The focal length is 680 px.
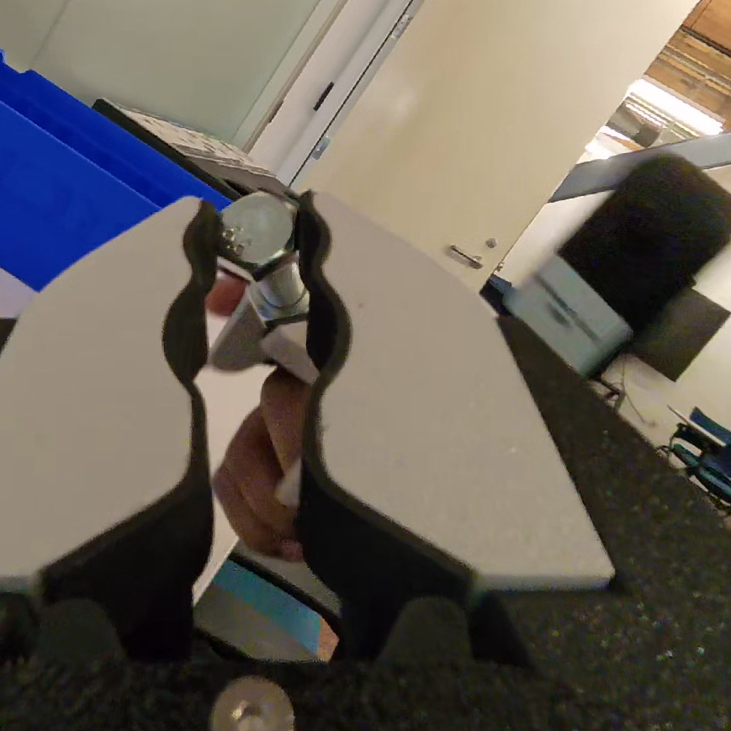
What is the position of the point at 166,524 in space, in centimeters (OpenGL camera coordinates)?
(-2.1, -1.6, -7.0)

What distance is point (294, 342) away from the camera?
0.580ft

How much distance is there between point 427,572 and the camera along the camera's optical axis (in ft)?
0.232

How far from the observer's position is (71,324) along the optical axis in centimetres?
8.9

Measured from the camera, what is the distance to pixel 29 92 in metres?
0.565

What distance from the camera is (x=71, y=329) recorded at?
8.8cm

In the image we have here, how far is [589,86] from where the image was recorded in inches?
108.44

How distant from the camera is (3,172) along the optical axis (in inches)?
15.76

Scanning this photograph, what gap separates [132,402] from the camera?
8.0cm
